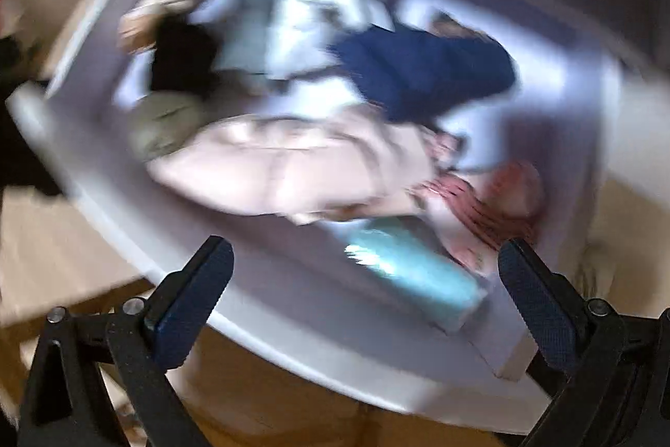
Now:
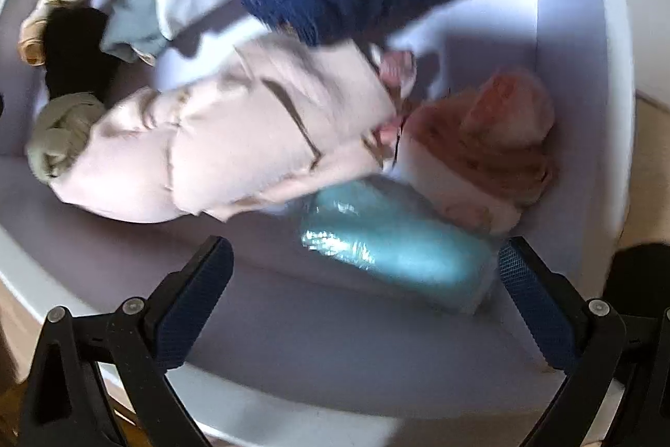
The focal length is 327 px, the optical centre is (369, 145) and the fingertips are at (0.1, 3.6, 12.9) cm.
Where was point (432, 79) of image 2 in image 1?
[462, 155]
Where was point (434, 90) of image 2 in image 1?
[462, 163]
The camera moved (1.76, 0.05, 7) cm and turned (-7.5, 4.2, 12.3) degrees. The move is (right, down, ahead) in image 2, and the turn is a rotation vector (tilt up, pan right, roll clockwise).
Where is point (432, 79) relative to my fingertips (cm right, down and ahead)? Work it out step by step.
Same point in image 1: (462, 155)
Lens distortion: too large to triangulate
Estimated depth ≈ 21.1 cm
Right of the camera ≈ 4.2 cm
Down from the camera ≈ -4.4 cm
Offset = (right, down, depth) − fingertips = (4.2, -4.4, 21.1) − (0.1, 3.6, 12.9) = (4.1, -8.0, 8.2) cm
Between the fingers? no
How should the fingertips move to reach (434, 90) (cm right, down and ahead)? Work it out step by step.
Same point in image 1: (462, 163)
Lens distortion: too large to triangulate
Estimated depth ≈ 21.2 cm
Right of the camera = (x − centre x) × depth / focal length = (434 − 369) × 21.2 / 327 = 4.2 cm
Down from the camera = (y − centre y) × depth / focal length = (90 − 145) × 21.2 / 327 = -3.6 cm
Offset = (right, down, depth) − fingertips = (4.2, -3.6, 21.2) − (0.1, 3.6, 12.9) = (4.1, -7.2, 8.3) cm
Between the fingers? no
